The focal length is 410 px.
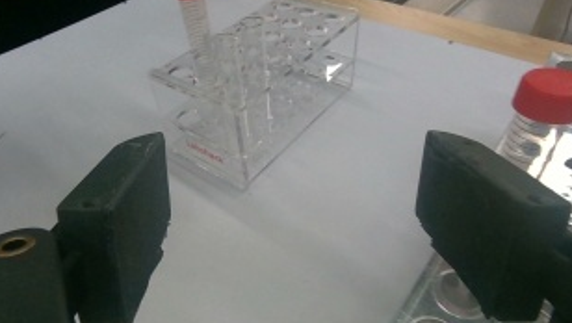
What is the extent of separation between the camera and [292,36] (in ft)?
1.00

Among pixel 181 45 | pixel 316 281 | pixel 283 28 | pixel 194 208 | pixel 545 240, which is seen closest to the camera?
pixel 545 240

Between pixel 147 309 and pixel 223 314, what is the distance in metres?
0.04

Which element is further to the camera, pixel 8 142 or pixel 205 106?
pixel 8 142

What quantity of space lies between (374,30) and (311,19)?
155mm

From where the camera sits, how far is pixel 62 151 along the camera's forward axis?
1.064ft

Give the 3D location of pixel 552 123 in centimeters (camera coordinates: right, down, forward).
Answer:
(8.8, -1.3, 13.8)

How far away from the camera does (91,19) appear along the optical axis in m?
0.51

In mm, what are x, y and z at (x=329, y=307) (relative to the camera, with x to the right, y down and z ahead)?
(24, 81, 224)

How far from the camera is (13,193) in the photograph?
11.42 inches

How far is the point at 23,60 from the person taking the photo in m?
0.44

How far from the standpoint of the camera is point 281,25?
0.32 meters

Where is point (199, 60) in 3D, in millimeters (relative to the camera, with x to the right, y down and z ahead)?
(-61, -71, 281)

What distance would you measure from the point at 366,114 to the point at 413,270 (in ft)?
0.49

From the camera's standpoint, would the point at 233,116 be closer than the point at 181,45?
Yes

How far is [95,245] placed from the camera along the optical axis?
67 mm

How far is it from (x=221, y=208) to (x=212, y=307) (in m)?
0.07

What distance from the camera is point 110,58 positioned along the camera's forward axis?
43.3 centimetres

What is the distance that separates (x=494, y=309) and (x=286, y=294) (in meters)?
0.16

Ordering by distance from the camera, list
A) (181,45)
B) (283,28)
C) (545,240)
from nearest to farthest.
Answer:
(545,240) → (283,28) → (181,45)

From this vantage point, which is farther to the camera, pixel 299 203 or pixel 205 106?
pixel 299 203

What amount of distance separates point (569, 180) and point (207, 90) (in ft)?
0.65

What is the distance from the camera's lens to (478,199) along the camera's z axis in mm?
83
